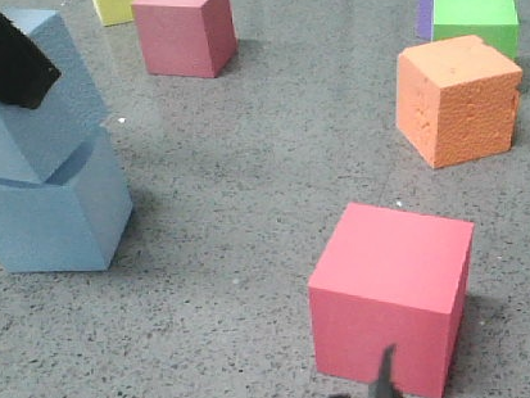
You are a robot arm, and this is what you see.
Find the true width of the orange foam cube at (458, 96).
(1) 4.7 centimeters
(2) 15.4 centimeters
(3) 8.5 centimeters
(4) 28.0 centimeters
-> 3
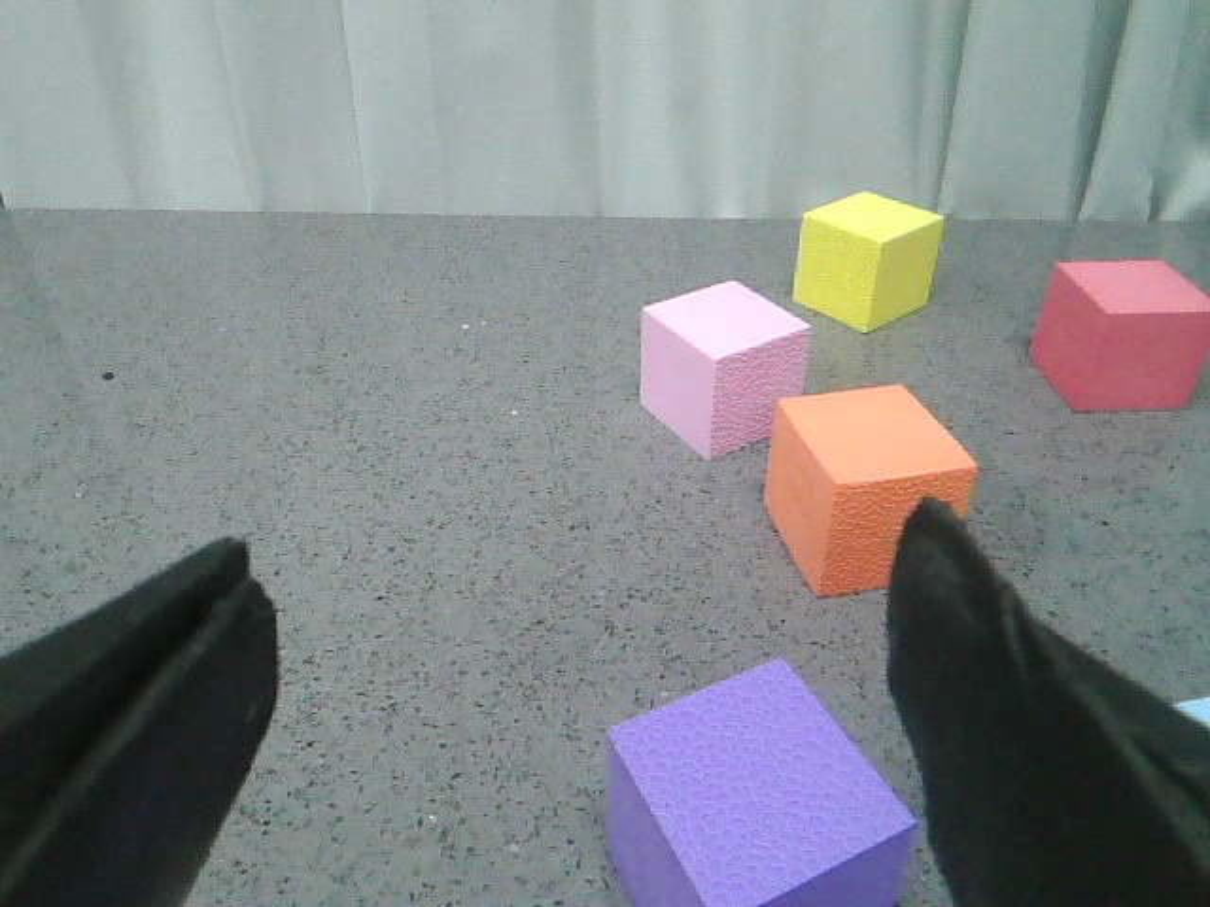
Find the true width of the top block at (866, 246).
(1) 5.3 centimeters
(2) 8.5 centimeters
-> 2
